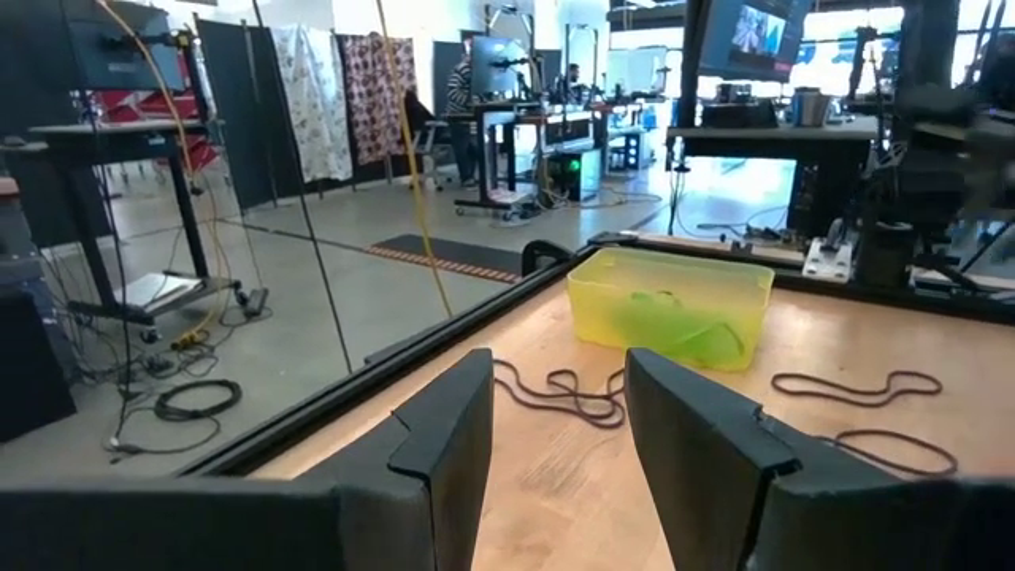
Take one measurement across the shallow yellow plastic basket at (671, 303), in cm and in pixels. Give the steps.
Physical size: about 17.4 cm
Edges: (570, 296), (762, 320)
Size in pixels = sqrt((762 - 570)^2 + (320 - 296)^2) = 193 px
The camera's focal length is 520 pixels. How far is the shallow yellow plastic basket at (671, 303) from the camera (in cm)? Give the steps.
Distance from the camera = focal length * physical size / size in pixels = 520 * 17.4 / 193 = 46.9 cm
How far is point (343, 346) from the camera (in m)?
2.323
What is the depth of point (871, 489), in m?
0.043
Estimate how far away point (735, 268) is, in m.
0.548
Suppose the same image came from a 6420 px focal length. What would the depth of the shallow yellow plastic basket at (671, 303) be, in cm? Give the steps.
Distance from the camera = focal length * physical size / size in pixels = 6420 * 17.4 / 193 = 578.8 cm
